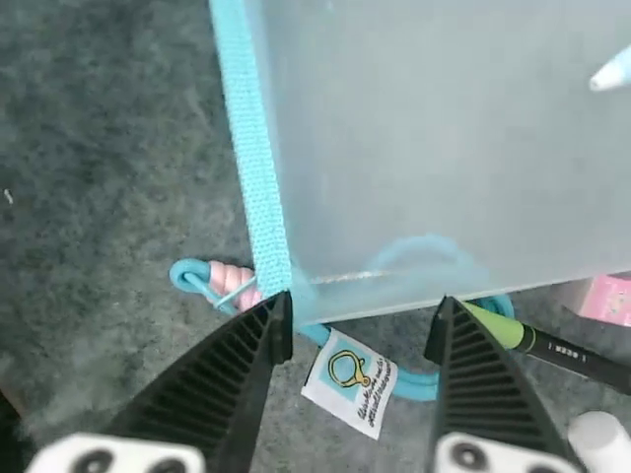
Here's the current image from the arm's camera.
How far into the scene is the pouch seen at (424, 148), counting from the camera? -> 0.150 meters
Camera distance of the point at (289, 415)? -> 0.173 meters
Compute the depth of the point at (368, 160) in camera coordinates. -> 0.150 meters
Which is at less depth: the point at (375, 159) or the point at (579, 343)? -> The point at (375, 159)
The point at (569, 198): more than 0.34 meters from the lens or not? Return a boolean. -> False
